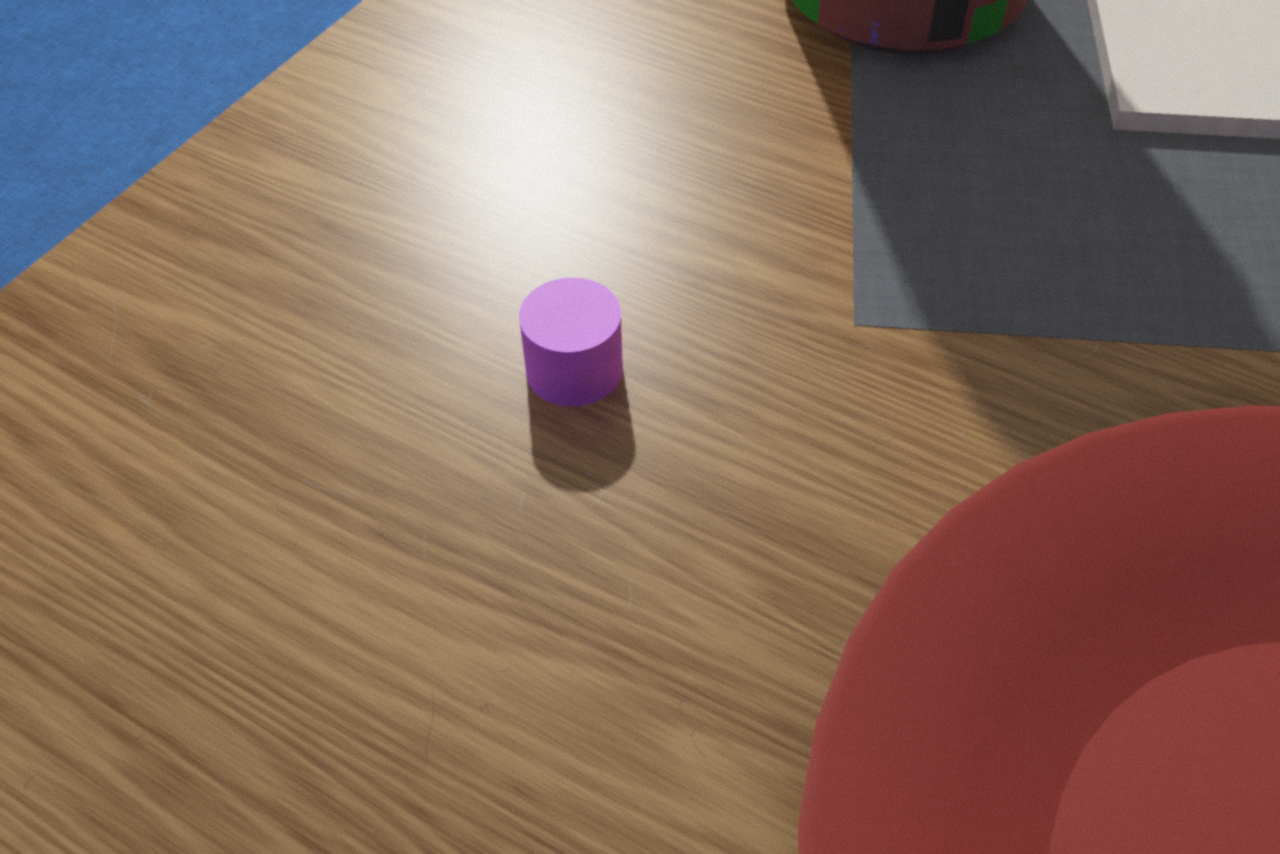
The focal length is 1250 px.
est. distance the cylinder at column 572, row 341 to the spot at column 537, row 298 ... 0.017 metres
est. distance the spot at column 842, row 348 to the spot at column 1272, row 10 ... 0.202 metres
est. distance the spot at column 122, row 652 to the spot at column 1186, row 574 ... 0.228 metres
